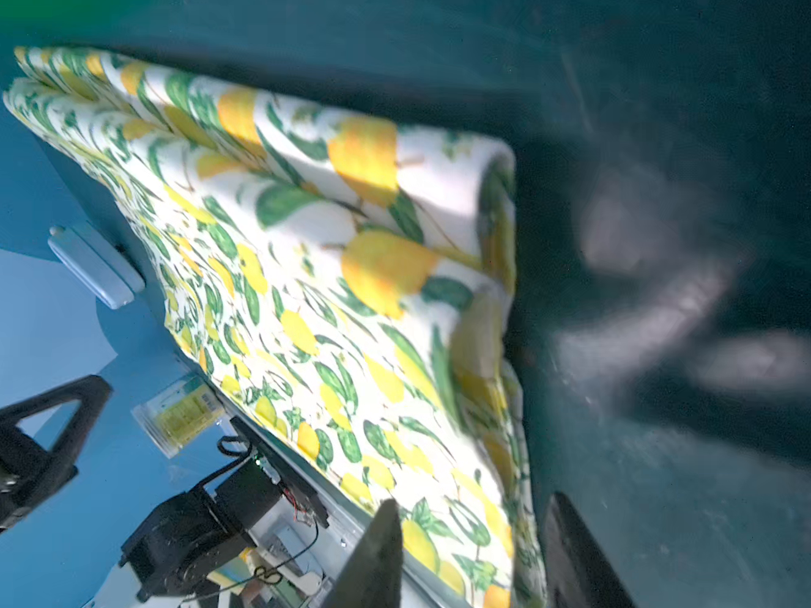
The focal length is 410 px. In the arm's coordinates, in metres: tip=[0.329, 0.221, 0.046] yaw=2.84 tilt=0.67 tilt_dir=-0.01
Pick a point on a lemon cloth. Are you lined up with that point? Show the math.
Lemon cloth: at (326, 225)
Spot straight below the gripper: (524, 448)
Gap right in the image ≈ -0.054 m
Gap up in the image ≈ 0.050 m
Image right, in the arm's axes = (cos(yaw), sin(yaw)) = (cos(2.84), sin(2.84)) = (-0.955, 0.297)
Image up, in the arm's axes = (-sin(yaw), cos(yaw)) = (-0.297, -0.955)
Move = gap right × image right + gap up × image up = -0.054 × (-0.955, 0.297) + 0.050 × (-0.297, -0.955) = (0.037, -0.064) m
Target = tip + move = (0.329, 0.221) + (0.037, -0.064) = (0.366, 0.157) m
Distance to move = √(0.037² + (-0.064)²) = 0.074 m
Lined up (within 0.02 m)? 0.074 ≥ 0.02, so no
